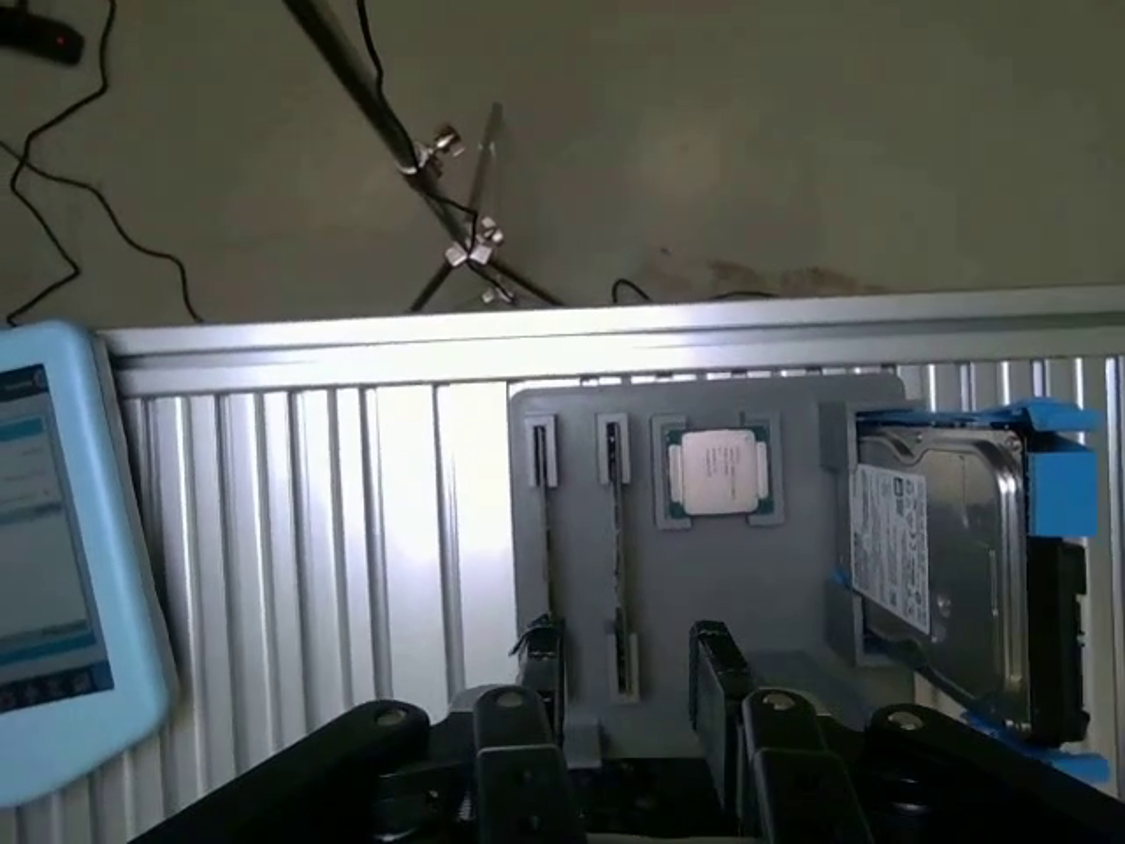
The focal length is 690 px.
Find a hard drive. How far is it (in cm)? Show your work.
Position in the image: (971, 598)
Edge pixels: (966, 428), (969, 710)
Size in the image = sqrt((969 - 966)^2 + (710 - 428)^2) = 282 px
Actual size ≈ 9.9 cm
Depth = focal length * actual size / size in the image = 690 * 9.9 / 282 = 24.2 cm
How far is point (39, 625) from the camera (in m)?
0.34
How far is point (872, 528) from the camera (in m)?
0.31
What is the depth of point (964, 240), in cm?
120.3
